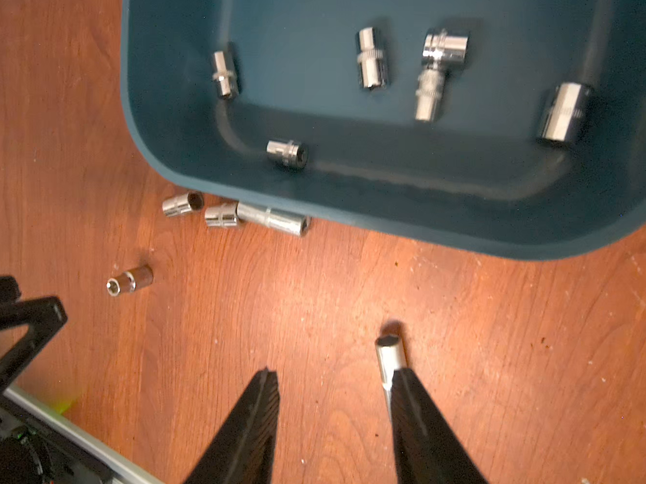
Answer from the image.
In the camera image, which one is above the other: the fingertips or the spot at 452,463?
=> The fingertips
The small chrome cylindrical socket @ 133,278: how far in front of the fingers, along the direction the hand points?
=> Approximately 5.6 inches
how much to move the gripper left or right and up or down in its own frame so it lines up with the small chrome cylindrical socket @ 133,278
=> 6.4 inches to the left; 2.9 inches down
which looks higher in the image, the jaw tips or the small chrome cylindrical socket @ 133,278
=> The small chrome cylindrical socket @ 133,278
